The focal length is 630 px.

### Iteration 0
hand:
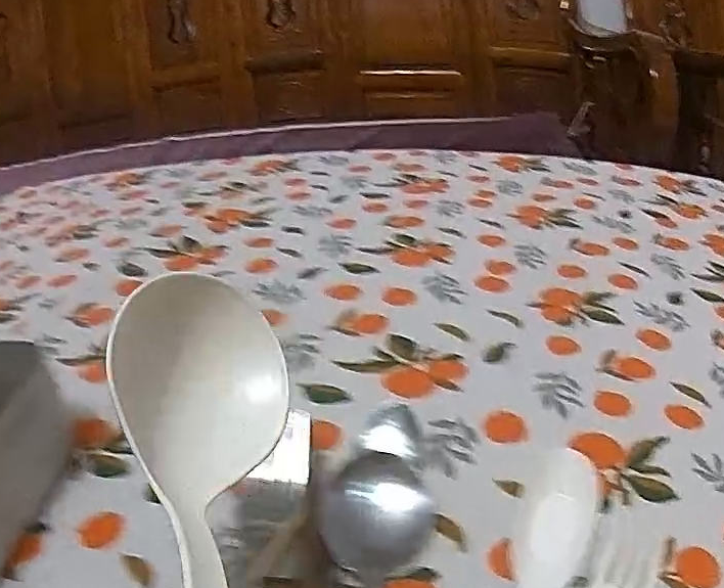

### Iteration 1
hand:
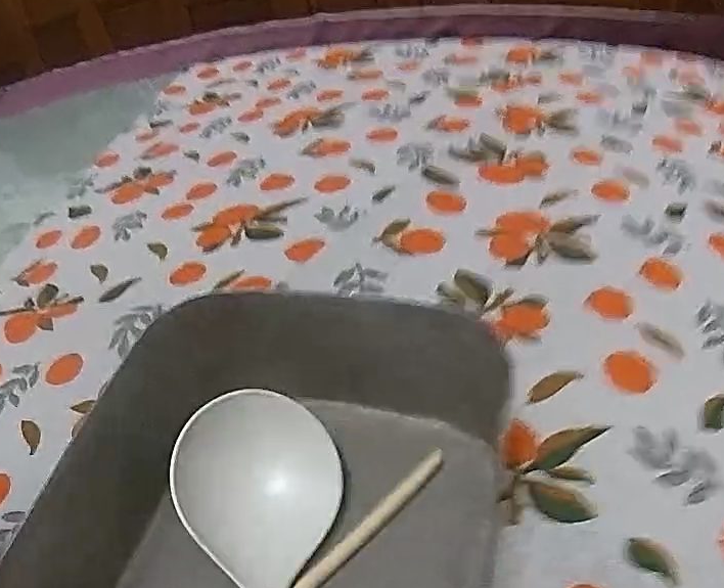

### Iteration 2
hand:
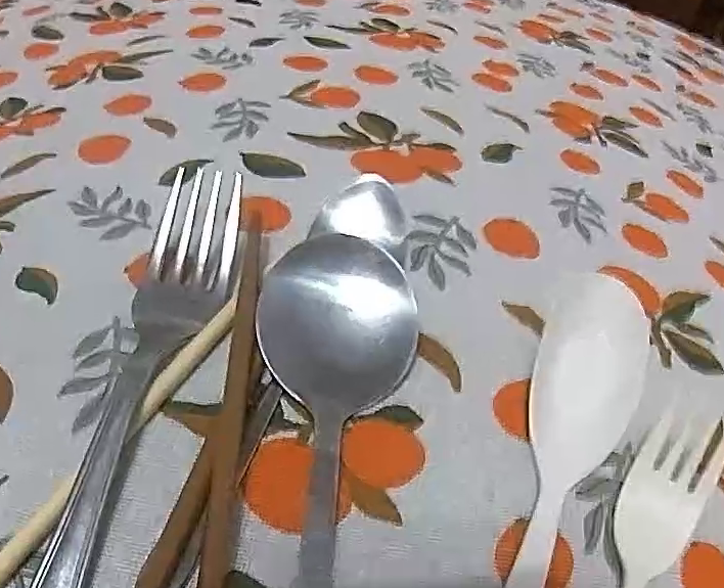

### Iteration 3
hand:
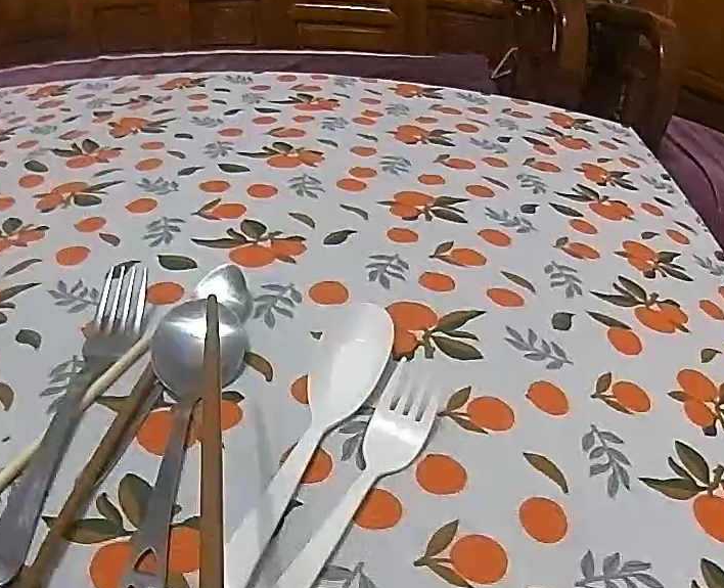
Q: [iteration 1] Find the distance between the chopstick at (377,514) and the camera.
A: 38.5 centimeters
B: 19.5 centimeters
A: B
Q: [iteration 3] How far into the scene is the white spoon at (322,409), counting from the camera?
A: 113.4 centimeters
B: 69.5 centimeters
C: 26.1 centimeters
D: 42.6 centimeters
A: C
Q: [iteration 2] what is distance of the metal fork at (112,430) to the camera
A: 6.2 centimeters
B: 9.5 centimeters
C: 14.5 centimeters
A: C
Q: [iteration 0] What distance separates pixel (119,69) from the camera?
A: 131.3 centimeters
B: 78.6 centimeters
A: A
